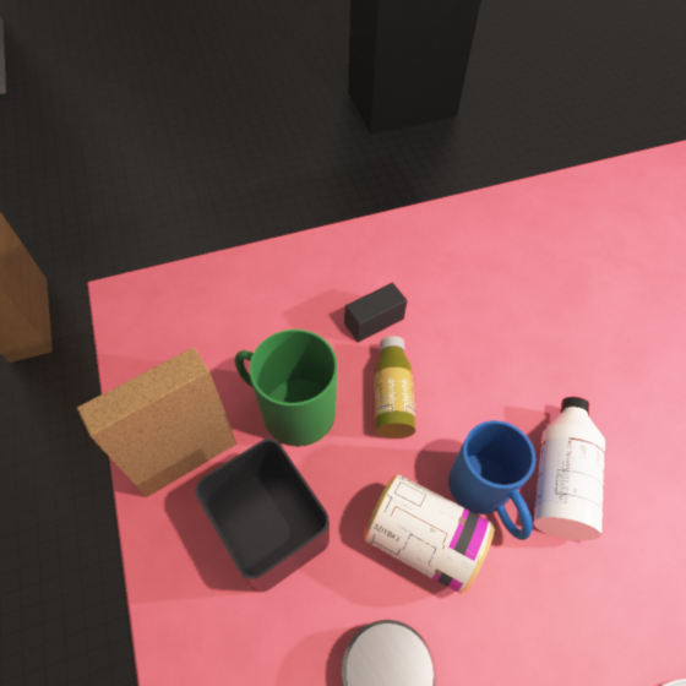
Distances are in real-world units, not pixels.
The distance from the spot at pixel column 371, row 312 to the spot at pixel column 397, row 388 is 10.8 centimeters.
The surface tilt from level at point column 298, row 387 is 0°.
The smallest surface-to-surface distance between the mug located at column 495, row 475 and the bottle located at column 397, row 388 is 5.2 centimeters.
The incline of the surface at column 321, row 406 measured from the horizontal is 89°.
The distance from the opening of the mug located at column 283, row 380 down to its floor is 10.4 centimeters.
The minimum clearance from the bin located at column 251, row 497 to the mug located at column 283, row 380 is 2.3 centimeters.
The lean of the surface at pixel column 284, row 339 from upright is 1°.
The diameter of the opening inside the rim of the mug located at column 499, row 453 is 6.3 centimeters.
